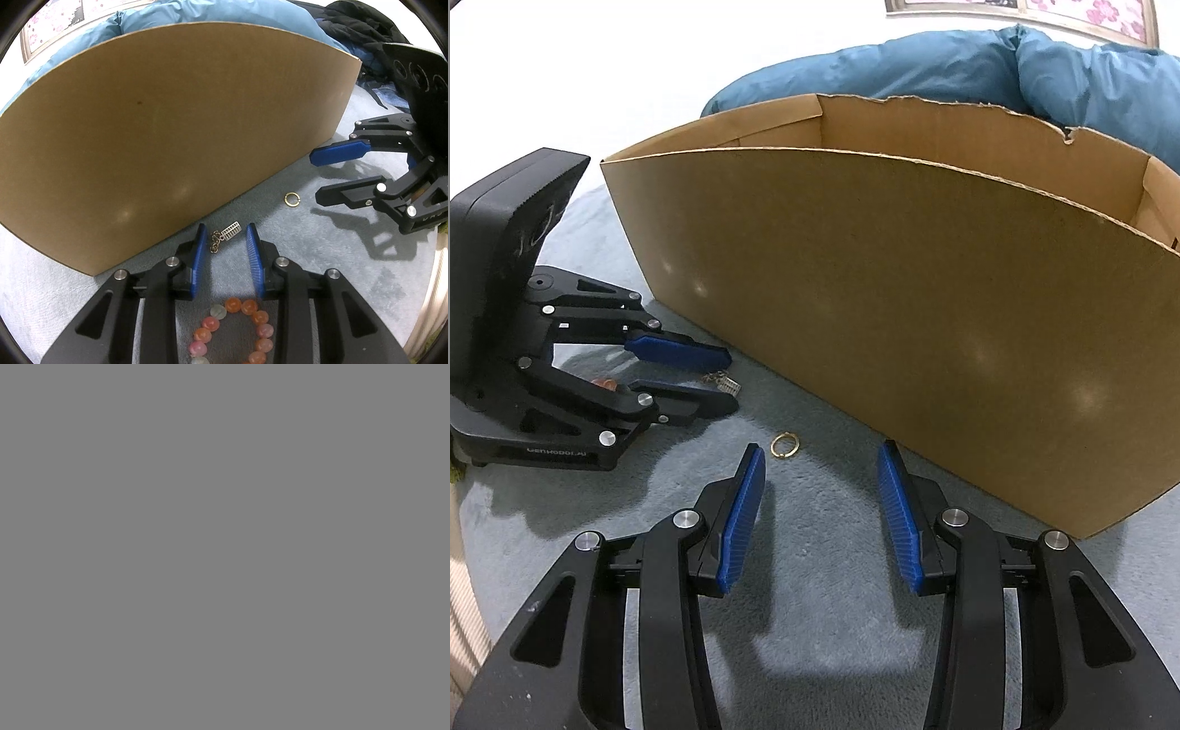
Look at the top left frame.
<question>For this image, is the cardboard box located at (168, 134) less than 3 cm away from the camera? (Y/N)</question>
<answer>N.</answer>
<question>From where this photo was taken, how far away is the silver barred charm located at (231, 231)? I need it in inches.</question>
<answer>Close to 4.5 in.</answer>
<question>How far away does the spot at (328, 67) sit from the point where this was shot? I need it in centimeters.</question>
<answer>Maybe 7.5 cm.</answer>
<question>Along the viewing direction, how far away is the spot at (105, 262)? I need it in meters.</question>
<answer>0.085 m.</answer>
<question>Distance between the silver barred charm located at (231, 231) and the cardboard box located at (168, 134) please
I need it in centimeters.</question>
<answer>Best guess: 7.9 cm.</answer>
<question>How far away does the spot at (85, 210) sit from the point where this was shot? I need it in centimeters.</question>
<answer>It's about 5.3 cm away.</answer>
